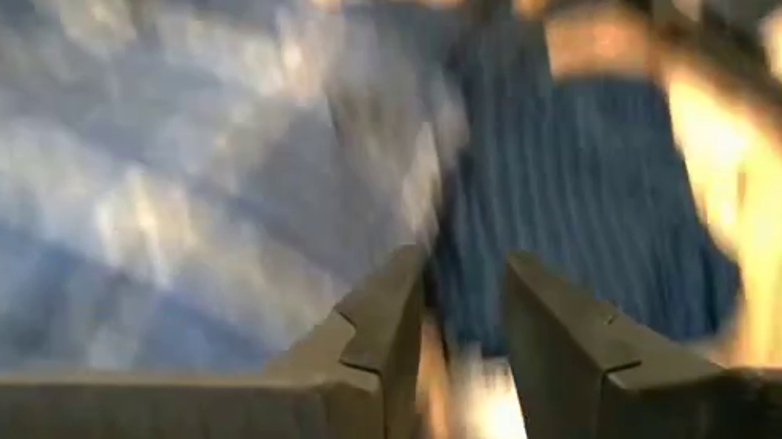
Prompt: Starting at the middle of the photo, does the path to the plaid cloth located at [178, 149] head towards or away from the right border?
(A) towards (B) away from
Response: (B)

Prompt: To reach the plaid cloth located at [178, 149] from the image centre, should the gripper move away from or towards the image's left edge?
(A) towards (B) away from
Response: (A)

